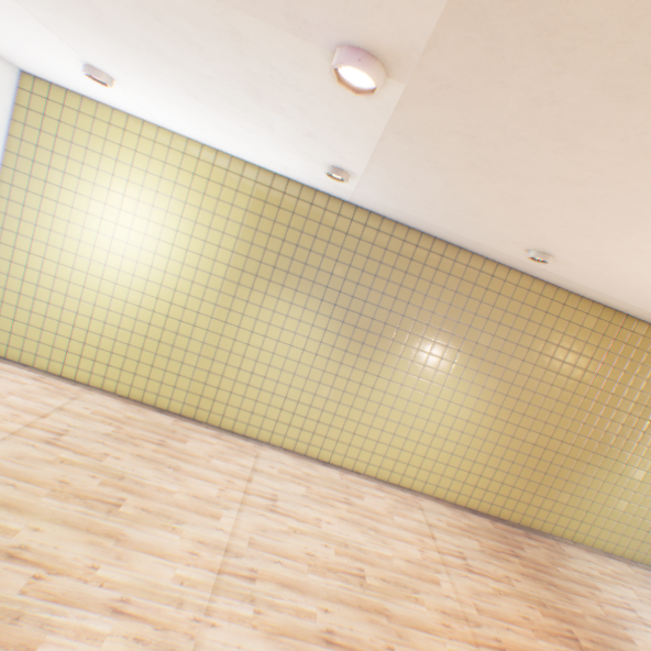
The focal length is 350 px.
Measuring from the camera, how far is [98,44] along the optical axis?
9.81 ft

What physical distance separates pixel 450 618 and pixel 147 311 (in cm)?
605

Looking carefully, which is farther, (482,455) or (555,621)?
(482,455)

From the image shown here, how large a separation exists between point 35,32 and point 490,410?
774 cm

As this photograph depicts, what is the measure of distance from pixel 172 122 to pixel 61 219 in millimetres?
2479

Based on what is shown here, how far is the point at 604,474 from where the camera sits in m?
6.63

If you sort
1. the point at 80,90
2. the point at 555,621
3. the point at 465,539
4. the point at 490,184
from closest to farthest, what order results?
the point at 490,184 < the point at 555,621 < the point at 80,90 < the point at 465,539

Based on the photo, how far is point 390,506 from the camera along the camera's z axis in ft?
19.3

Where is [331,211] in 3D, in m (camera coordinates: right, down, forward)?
(0.11, -1.84, 5.67)

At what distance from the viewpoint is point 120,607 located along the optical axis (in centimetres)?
311

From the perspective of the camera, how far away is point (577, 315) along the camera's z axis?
6.04 meters

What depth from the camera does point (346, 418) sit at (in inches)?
249

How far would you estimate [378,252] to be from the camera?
5.80m

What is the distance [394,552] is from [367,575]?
2.26ft

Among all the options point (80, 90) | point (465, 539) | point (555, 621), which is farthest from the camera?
point (465, 539)

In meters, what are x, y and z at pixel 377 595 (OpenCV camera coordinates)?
(0.62, 3.16, 4.13)

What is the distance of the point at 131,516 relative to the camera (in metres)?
4.00

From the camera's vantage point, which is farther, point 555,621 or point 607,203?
point 555,621

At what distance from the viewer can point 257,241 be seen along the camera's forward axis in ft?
18.8

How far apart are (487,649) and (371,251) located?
17.5 feet

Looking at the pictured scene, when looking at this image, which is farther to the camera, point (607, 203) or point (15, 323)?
point (15, 323)

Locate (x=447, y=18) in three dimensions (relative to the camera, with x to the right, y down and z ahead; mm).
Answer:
(460, -1160, 1310)

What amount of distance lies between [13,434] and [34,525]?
61.5 inches
